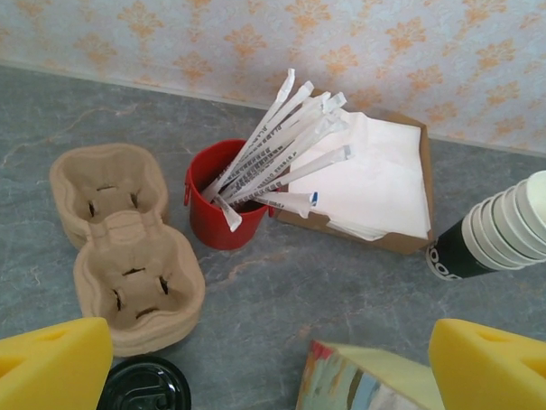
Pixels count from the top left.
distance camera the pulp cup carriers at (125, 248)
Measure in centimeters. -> 33.4 centimeters
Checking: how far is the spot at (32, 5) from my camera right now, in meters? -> 0.452 meters
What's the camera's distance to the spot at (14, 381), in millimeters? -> 60 millimeters
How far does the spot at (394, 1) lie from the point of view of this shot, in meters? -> 0.450 meters
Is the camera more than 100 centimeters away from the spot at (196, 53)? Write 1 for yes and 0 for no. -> 0
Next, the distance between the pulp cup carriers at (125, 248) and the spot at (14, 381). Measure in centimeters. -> 29.0 centimeters
